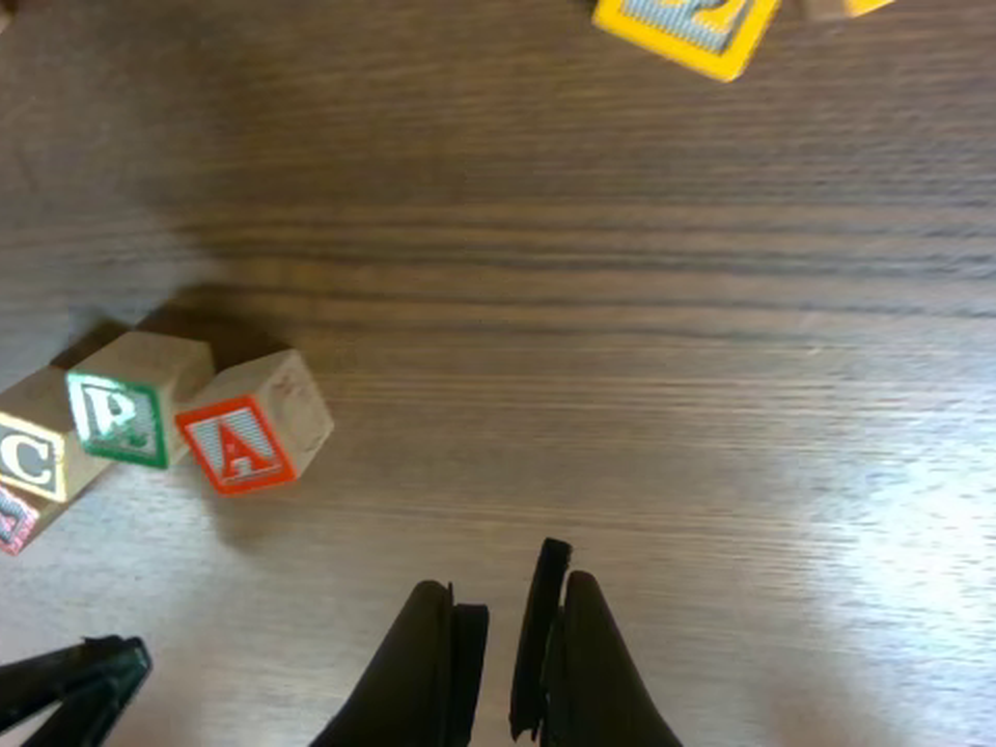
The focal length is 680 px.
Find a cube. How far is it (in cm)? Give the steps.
Position in the image: (40, 463)
Opposite edges: (9, 388), (65, 501)
Span in pixels = √((65 - 9)² + (501 - 388)²) = 126 px
Real span ≈ 4.1 cm
Depth = focal length × real span / span in pixels = 680 × 4.1 / 126 = 22.1 cm
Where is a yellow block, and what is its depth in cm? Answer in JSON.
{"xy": [704, 32], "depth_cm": 12.9}
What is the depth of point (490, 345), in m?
0.200
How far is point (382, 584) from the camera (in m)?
0.254
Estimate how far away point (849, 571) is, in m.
0.211
